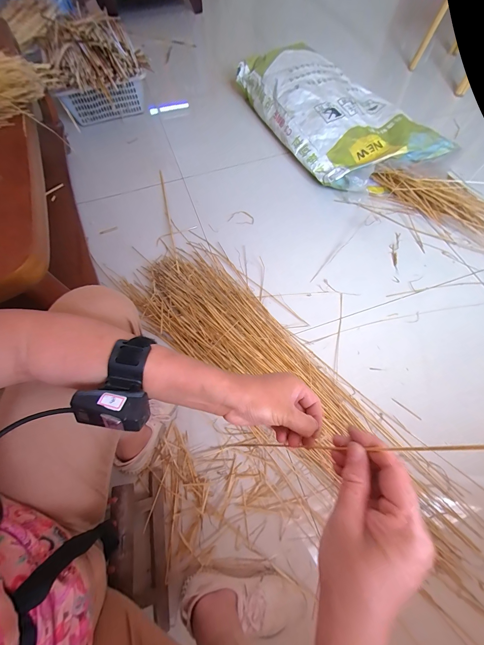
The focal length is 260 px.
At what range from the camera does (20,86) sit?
0.58 metres

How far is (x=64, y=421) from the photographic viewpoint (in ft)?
1.16

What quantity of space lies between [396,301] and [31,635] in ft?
3.15

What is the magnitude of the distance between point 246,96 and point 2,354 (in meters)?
1.59

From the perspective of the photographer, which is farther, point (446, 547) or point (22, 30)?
point (22, 30)

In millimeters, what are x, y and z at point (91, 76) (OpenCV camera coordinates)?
(-581, -949, 1006)

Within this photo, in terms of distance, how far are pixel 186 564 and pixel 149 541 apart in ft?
0.31

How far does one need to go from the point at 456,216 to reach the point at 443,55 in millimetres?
1375

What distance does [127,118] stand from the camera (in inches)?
50.46

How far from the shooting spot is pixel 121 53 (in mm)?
1088

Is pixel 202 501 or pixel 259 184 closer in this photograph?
pixel 202 501

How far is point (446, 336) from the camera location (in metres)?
0.77

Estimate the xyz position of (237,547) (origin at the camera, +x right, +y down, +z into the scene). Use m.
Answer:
(-0.010, 0.487, 0.566)

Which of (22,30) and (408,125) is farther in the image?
(22,30)

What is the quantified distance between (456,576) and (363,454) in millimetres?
635

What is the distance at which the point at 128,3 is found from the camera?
4.552 feet

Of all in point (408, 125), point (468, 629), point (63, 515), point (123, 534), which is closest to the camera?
point (63, 515)

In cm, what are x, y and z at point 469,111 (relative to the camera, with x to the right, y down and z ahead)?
(124.4, -115.5, 142.8)

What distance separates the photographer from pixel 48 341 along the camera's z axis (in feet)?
0.86

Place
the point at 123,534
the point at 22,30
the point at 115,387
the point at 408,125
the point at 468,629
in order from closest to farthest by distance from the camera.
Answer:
the point at 115,387, the point at 123,534, the point at 468,629, the point at 408,125, the point at 22,30

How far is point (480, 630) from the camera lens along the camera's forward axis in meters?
0.51

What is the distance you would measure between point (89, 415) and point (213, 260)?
2.263ft

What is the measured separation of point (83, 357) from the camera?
26.5 cm
